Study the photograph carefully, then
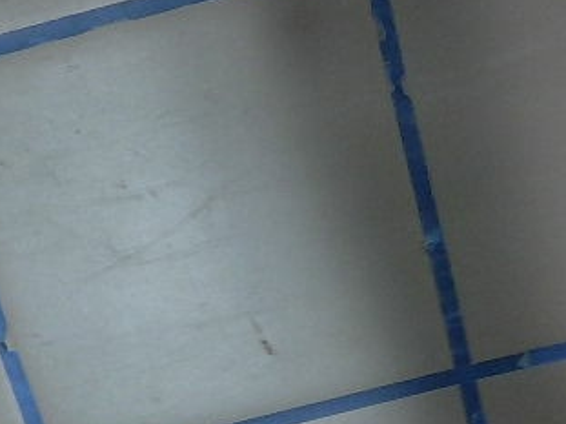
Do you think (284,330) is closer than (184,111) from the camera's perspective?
No

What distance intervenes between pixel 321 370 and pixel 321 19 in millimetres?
193

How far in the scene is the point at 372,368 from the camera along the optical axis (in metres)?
0.48

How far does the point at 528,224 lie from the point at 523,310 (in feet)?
0.16

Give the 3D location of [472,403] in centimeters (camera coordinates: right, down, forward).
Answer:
(10.6, 10.8, 48.7)

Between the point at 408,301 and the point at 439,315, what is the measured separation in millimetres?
19

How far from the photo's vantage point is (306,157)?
443 millimetres

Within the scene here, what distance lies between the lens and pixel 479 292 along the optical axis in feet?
1.54

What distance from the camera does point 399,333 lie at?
1.553 ft

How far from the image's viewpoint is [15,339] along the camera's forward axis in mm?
461

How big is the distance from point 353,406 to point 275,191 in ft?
0.44

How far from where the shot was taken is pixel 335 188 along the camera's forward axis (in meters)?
0.45

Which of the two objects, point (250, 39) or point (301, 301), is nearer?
point (250, 39)

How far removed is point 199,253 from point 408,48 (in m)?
0.15

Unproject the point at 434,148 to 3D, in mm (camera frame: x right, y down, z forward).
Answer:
(79, -34, 446)

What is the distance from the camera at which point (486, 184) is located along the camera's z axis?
1.487ft

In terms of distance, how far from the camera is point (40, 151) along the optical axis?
1.423 ft

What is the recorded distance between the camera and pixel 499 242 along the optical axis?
1.518ft

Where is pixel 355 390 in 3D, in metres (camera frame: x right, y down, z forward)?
(0.041, 0.100, 0.481)

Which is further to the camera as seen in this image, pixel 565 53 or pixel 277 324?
pixel 277 324

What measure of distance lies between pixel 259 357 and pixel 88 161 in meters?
0.14
